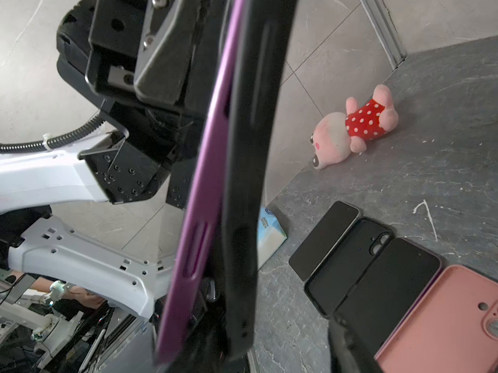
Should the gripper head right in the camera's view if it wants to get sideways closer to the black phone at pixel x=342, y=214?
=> Yes
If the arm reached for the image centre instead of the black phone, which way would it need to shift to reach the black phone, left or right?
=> Right
